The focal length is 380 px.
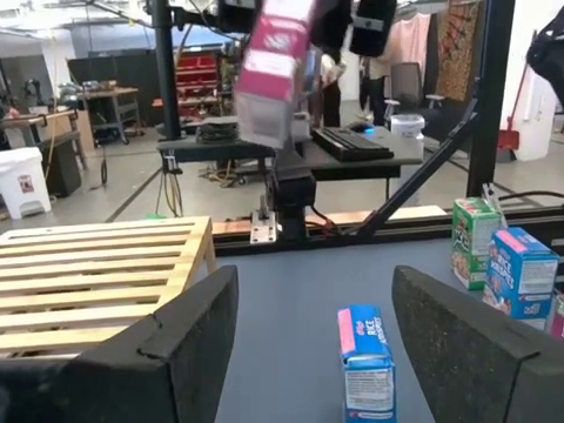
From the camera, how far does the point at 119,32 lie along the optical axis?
205.71 inches

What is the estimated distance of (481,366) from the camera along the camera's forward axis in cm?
6.6

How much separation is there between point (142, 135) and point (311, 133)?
509.5 cm

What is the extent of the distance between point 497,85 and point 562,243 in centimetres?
35.0

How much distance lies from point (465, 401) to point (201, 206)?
3410mm

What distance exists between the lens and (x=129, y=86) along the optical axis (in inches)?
214.02

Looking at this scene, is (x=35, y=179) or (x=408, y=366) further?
(x=35, y=179)

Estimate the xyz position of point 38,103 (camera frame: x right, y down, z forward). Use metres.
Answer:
(-3.030, -1.335, 4.695)

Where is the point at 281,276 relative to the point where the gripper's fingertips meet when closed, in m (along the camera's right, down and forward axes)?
(-0.011, 0.091, 0.539)

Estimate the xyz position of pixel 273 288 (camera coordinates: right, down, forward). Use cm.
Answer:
(-1.4, 12.5, 61.8)

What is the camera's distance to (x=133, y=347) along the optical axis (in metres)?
0.061

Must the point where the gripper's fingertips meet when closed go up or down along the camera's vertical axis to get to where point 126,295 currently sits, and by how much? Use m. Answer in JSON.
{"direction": "down", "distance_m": 0.048}

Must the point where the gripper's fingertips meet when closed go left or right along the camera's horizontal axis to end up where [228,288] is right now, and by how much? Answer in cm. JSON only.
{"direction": "left", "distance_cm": 2.3}

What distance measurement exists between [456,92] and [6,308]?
4.697 meters

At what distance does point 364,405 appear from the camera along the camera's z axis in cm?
30.0

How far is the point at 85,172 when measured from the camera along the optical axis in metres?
4.885

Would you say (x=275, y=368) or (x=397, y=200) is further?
(x=397, y=200)

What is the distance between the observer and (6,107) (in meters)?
4.192

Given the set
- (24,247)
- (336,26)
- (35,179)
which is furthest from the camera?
(35,179)

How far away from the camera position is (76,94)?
5.030 meters

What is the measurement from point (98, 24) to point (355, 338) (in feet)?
19.705

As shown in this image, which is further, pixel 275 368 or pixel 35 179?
pixel 35 179

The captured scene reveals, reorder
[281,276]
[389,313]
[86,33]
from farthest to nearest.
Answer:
[86,33]
[281,276]
[389,313]

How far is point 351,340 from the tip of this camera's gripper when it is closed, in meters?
0.220

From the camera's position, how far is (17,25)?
15.118 ft

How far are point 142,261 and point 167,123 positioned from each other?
0.902m

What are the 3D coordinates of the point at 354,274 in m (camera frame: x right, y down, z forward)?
(0.122, 0.106, 0.641)
